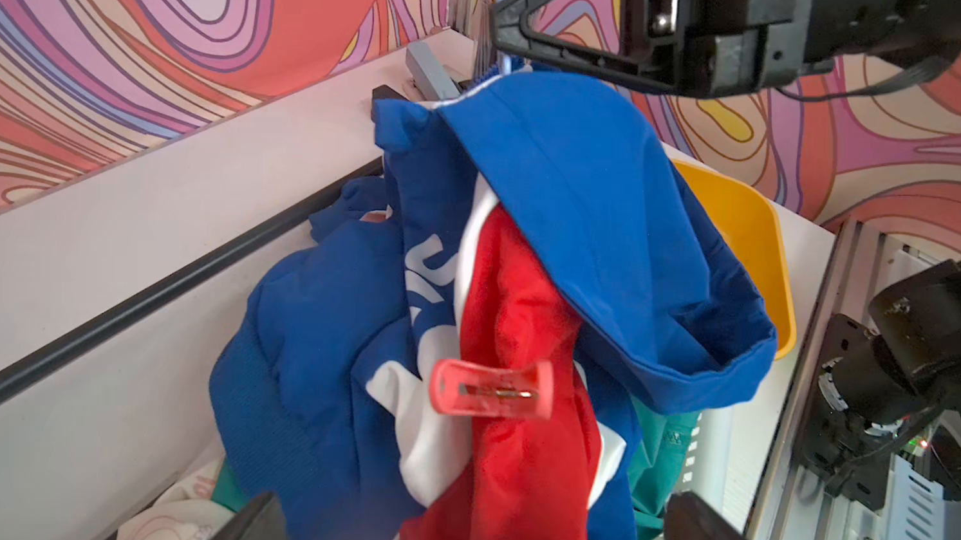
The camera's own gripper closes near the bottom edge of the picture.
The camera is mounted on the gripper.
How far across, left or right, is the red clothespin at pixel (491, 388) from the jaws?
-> 6 millimetres to the right
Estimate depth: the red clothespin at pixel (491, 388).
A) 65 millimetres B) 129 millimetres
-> B)
